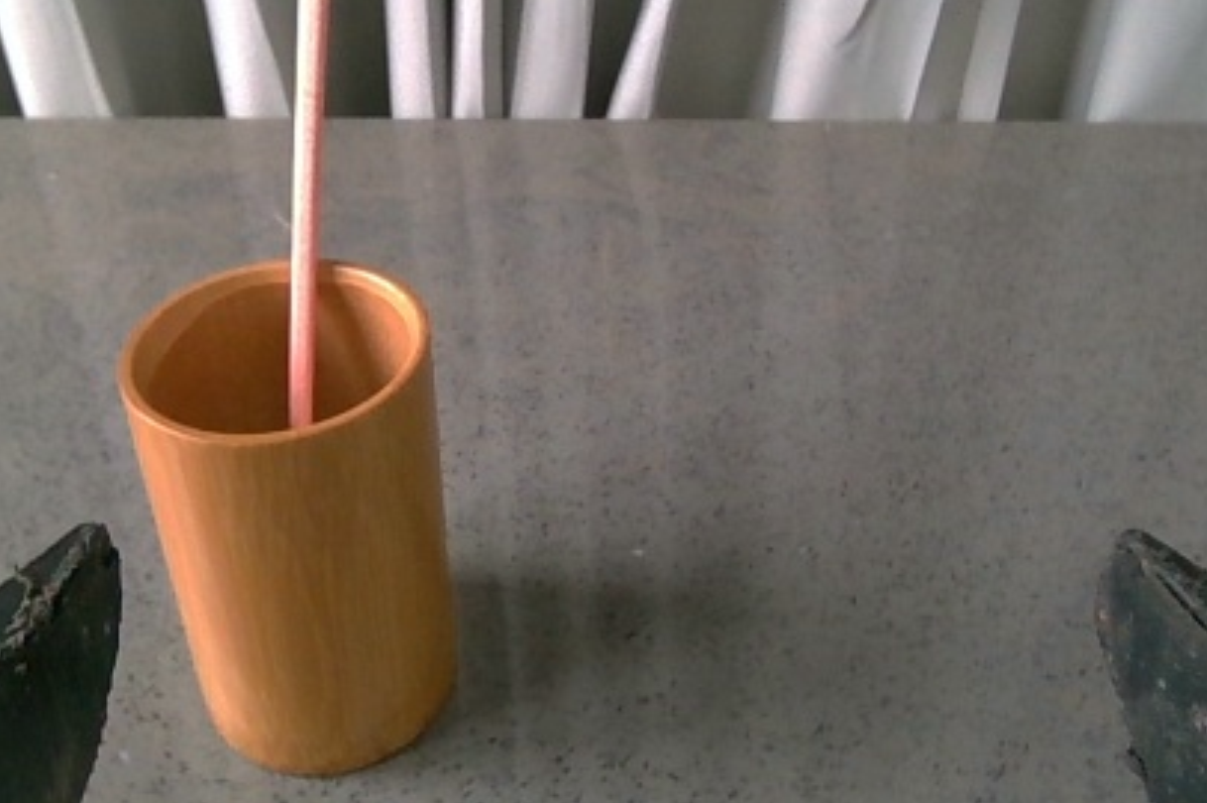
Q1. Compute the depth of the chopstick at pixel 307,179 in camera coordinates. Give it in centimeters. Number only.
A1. 33.4

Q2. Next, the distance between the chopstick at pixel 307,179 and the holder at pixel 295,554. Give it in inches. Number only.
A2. 4.1

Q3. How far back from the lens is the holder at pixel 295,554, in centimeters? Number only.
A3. 29.5

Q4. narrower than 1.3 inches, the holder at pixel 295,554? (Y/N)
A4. N

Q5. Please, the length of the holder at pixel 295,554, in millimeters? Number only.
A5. 150

